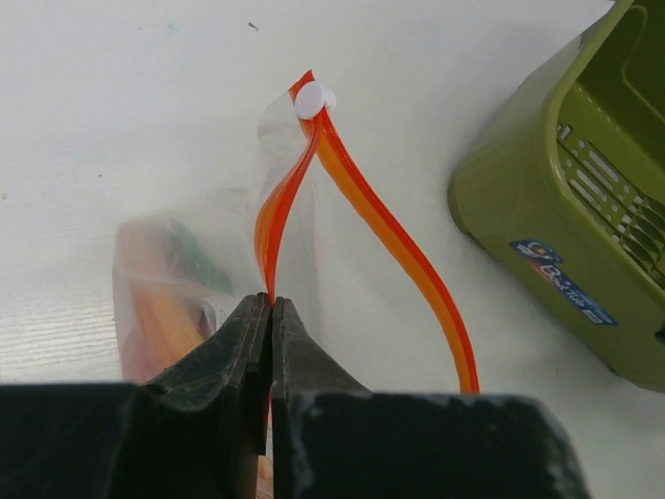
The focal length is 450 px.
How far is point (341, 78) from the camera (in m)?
0.482
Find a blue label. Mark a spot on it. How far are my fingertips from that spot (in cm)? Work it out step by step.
Where the fingertips would meet: at (272, 305), depth ≈ 14.9 cm
Blue label: at (538, 254), depth ≈ 40.4 cm
Ahead = object depth - fingertip depth = 40.4 - 14.9 = 25.5 cm
Right of the fingertips ≈ 23.2 cm
Down from the fingertips ≈ -1.7 cm
Straight-line distance = sqrt(ahead^2 + right^2 + down^2) = sqrt(25.5^2 + 23.2^2 + (-1.7)^2) = 34.5 cm
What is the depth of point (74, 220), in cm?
37.3
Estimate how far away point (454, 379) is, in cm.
44.4
